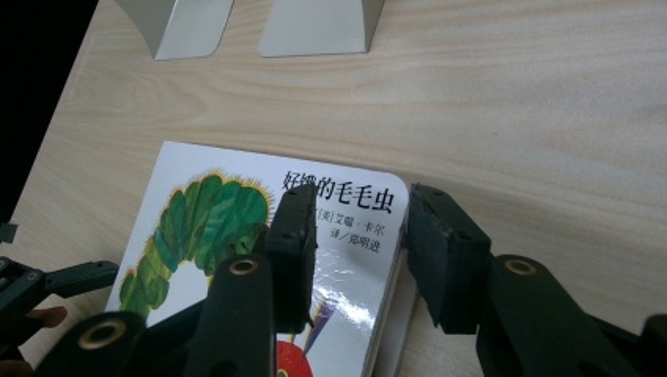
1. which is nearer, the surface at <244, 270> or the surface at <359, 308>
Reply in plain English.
For the surface at <244, 270> versus the surface at <359, 308>, closer to the camera is the surface at <244, 270>.
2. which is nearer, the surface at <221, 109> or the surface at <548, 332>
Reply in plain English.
For the surface at <221, 109> versus the surface at <548, 332>, closer to the camera is the surface at <548, 332>.
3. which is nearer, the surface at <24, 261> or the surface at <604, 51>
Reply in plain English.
For the surface at <24, 261> versus the surface at <604, 51>, closer to the camera is the surface at <604, 51>.
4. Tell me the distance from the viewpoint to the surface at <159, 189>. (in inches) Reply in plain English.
The depth of the surface at <159, 189> is 8.3 inches.
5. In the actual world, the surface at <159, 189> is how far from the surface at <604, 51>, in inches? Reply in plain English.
The 3D distance between the surface at <159, 189> and the surface at <604, 51> comes to 8.9 inches.
